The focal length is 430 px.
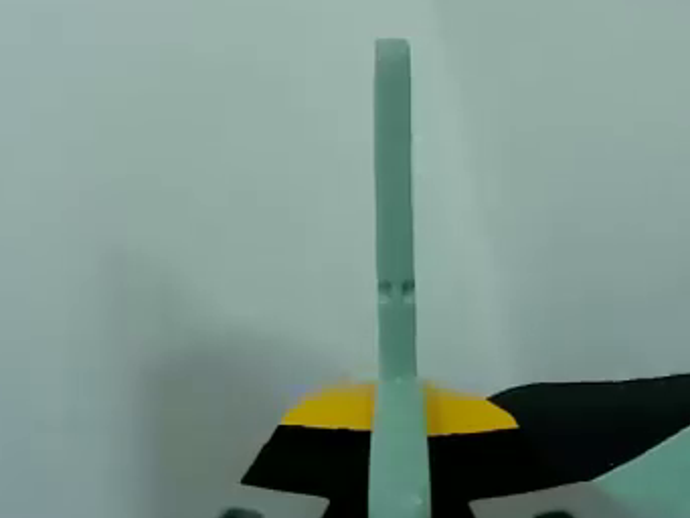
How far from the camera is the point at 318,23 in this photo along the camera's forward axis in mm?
522

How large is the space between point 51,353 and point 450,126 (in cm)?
63.3

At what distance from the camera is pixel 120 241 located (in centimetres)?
36.5

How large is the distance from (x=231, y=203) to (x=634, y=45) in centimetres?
53.0

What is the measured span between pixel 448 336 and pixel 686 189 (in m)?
0.379

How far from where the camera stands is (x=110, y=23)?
0.358 m

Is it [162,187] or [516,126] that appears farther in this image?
[516,126]

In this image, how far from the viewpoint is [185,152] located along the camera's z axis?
40.9 centimetres

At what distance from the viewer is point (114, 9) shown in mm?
360

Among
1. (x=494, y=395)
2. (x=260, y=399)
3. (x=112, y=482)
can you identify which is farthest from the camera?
(x=494, y=395)

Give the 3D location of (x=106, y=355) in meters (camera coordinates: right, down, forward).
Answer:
(-0.222, 0.096, 0.346)

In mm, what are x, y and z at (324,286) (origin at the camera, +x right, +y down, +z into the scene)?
(-23, 31, 490)

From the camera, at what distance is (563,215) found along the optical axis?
1.771 feet

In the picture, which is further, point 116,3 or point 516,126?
point 516,126

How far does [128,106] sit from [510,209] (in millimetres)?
537

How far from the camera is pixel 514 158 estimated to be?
0.590 meters

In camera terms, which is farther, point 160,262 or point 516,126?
point 516,126

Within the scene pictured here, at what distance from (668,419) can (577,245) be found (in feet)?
0.928

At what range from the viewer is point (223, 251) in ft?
1.398

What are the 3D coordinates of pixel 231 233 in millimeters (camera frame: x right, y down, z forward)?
(-118, -23, 433)

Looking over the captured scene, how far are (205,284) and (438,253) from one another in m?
0.332

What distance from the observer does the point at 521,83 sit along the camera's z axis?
0.558 m

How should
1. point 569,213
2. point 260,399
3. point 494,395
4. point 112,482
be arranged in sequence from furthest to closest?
point 494,395 > point 569,213 > point 260,399 > point 112,482
